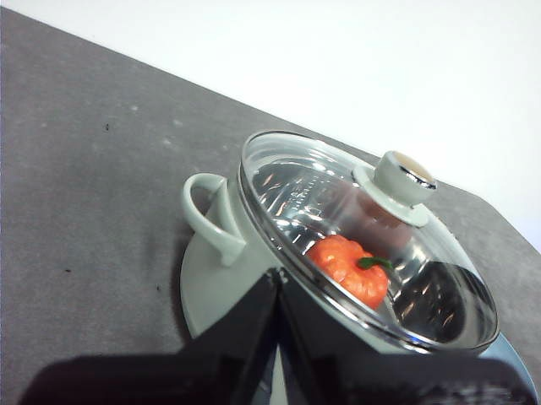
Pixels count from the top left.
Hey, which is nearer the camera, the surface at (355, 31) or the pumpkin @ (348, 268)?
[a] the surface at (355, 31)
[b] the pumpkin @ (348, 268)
b
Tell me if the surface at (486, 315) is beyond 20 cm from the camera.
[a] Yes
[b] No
a
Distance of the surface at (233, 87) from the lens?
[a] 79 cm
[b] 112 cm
a
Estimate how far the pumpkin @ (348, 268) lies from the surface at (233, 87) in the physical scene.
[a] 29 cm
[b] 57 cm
b
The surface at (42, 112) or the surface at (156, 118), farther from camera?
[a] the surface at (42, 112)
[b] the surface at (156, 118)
b
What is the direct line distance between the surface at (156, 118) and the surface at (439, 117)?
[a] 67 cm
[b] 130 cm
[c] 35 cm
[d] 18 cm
a
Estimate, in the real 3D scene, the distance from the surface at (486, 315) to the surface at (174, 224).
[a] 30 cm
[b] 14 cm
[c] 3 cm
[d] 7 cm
a
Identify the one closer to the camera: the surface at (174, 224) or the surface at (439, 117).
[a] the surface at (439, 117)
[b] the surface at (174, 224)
b
